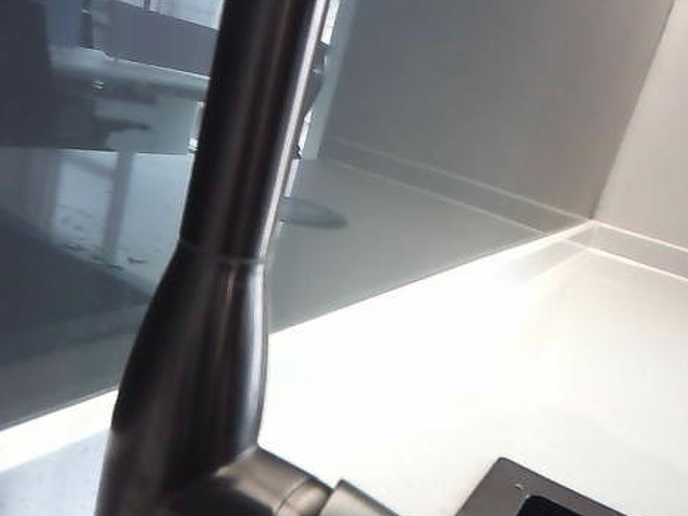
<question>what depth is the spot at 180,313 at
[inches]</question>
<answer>It's 6.6 inches away.</answer>
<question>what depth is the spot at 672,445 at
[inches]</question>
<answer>It's 19.6 inches away.</answer>
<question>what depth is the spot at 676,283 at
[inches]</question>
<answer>It's 46.0 inches away.</answer>
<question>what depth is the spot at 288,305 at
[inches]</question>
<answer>It's 16.2 inches away.</answer>
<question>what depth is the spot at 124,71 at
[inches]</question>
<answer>It's 9.4 inches away.</answer>
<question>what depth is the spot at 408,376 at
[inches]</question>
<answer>It's 19.8 inches away.</answer>
